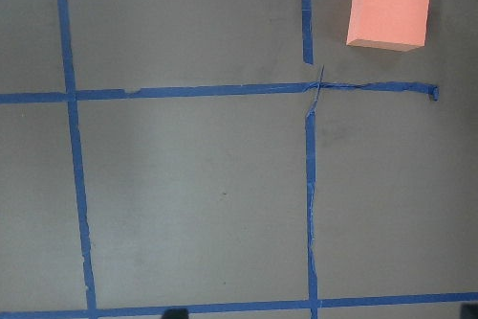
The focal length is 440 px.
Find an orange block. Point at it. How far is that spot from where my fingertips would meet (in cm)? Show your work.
Where the fingertips would meet: at (321, 316), depth ~ 16.0 cm
Orange block: at (389, 7), depth ~ 38.9 cm
Forward = object depth - fingertip depth = 38.9 - 16.0 = 22.9 cm
Right of the fingertips ~ 7.7 cm
Down from the fingertips ~ -18.9 cm
Straight-line distance = sqrt(forward**2 + right**2 + down**2) = sqrt(22.9**2 + 7.7**2 + (-18.9)**2) = 30.7 cm
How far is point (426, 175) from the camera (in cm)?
47.5
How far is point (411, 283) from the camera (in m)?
0.494
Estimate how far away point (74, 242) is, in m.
0.475
